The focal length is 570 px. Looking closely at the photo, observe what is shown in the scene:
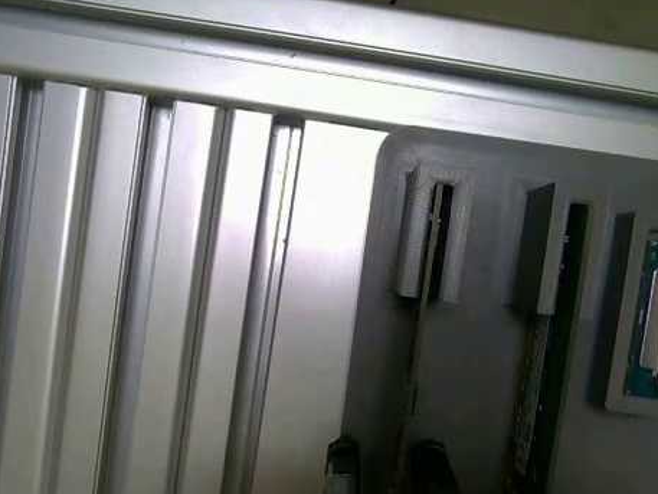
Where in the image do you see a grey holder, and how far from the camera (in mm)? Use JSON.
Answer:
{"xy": [470, 416], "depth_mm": 166}

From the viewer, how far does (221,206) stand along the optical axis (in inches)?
6.91

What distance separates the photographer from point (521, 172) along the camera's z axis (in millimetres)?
170

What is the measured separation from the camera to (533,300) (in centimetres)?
15.5

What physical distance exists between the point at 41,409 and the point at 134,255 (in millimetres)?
56

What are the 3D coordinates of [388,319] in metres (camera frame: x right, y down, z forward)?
(0.018, 0.022, 0.169)

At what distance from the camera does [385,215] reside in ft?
0.560

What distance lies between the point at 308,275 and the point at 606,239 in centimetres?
9.0

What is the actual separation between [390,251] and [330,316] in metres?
0.027

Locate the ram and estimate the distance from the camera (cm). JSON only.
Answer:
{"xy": [408, 366], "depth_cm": 16.6}

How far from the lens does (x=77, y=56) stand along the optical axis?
0.574ft

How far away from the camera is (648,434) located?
0.542 feet

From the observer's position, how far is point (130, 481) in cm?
17.2

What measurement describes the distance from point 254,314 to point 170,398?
36 mm

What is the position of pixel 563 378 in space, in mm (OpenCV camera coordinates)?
(63, 35, 148)

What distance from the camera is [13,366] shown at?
6.80 inches
